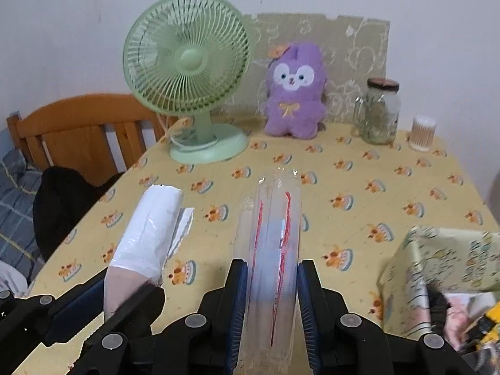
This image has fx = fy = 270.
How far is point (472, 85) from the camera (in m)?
0.522
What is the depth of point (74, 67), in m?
0.653
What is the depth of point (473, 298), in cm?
22.8
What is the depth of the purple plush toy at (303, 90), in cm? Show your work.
Physical size ≈ 12.7 cm
Edge pixels: (266, 90), (324, 91)
Size in the image = √((324 - 266)² + (91 - 90)²) = 58 px
Distance from the camera = focal length × physical size / size in the image = 270 × 12.7 / 58 = 59.1 cm
